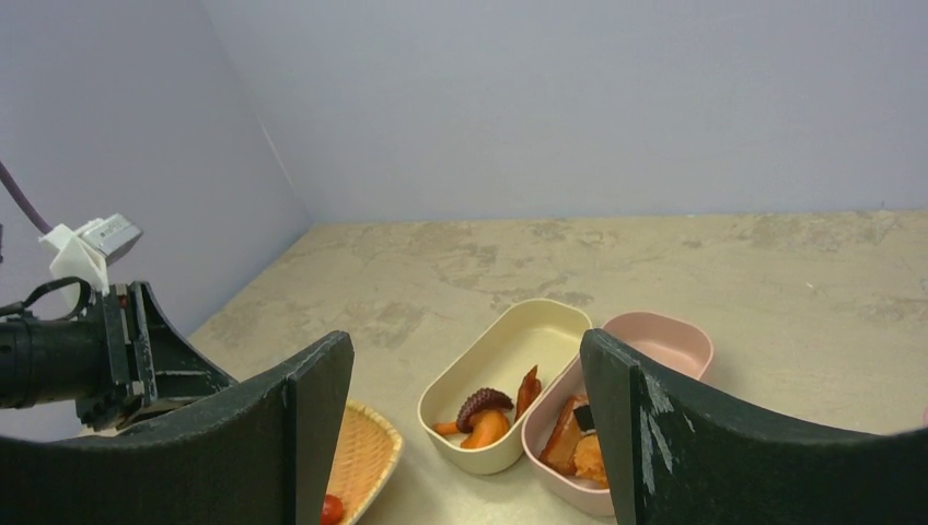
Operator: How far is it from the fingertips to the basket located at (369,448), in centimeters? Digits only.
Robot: 31.0
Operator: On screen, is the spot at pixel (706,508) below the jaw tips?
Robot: yes
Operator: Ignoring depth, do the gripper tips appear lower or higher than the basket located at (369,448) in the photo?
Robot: higher
